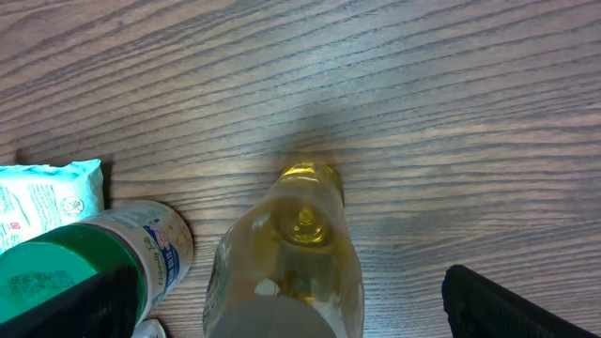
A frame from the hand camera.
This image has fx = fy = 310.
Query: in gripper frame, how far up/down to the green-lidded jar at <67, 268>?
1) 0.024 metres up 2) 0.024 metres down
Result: 2)
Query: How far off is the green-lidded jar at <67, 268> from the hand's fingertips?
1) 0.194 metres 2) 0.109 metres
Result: 2)
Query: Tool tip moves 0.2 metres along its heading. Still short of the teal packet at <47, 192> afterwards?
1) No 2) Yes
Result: 1)
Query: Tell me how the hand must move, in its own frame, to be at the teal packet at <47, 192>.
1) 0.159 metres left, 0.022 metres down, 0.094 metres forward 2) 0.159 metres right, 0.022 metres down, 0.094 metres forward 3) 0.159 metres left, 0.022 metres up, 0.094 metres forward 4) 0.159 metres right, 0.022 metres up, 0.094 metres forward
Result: 1)
